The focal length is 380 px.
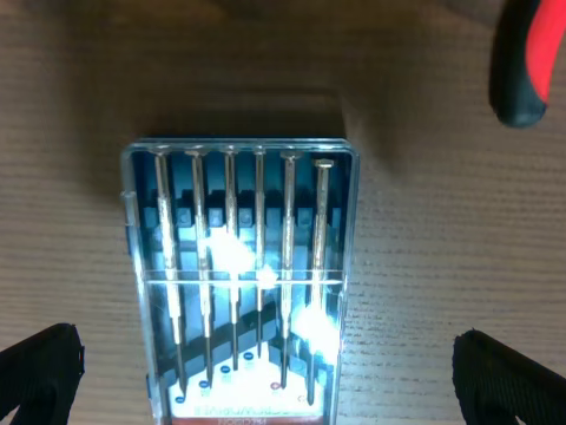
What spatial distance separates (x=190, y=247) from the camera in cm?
12.8

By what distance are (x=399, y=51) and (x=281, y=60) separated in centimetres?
3.6

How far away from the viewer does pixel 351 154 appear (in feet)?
0.383

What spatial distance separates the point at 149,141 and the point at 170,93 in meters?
0.016

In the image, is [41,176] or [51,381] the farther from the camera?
[41,176]

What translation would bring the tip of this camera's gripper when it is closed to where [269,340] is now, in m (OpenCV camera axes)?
(-0.001, 0.014, 0.048)

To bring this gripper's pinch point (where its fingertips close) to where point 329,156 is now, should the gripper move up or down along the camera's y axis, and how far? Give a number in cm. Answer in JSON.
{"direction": "up", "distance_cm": 5.1}

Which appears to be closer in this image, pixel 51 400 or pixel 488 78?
pixel 51 400

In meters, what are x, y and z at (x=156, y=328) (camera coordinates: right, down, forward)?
(-0.047, 0.043, 0.141)

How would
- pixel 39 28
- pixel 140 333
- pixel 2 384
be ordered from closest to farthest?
1. pixel 2 384
2. pixel 39 28
3. pixel 140 333

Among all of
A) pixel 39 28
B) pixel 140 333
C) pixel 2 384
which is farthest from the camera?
pixel 140 333

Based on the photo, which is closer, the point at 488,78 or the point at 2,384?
the point at 2,384

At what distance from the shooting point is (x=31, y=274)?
5.44 inches

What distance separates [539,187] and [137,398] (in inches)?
7.00

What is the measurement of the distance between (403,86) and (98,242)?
4.61 inches

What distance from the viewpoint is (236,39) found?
0.115 metres

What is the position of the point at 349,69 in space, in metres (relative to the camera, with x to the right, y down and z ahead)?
(0.021, -0.045, 0.120)

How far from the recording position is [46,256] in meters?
0.136

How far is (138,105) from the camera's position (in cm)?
12.0

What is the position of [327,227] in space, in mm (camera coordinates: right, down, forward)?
(14, 5, 128)

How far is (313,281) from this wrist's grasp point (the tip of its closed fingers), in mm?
43

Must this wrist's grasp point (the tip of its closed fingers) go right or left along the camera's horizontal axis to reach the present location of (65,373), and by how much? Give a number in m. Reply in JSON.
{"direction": "left", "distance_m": 0.047}

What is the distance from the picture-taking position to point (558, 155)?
0.133m

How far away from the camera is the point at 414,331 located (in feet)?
0.508

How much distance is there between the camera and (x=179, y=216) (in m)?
0.124

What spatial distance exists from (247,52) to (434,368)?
14.4 cm

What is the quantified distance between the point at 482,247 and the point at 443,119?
0.051 meters
